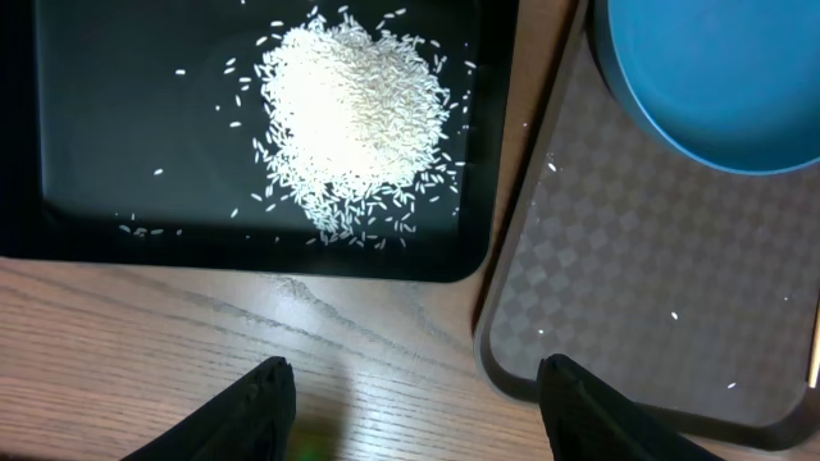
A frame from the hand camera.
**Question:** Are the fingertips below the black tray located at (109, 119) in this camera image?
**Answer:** yes

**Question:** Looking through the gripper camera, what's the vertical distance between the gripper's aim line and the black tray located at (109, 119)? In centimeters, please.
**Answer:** up 2.5 cm

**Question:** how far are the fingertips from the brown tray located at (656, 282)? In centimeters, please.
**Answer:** 27.0 cm

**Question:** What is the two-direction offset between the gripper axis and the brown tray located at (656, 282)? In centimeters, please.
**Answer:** right 17.7 cm and down 9.2 cm

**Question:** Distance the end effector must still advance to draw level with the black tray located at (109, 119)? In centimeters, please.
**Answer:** 17.2 cm

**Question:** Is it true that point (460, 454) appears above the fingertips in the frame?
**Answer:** no

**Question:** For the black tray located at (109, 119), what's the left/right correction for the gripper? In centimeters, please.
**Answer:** left 17.5 cm

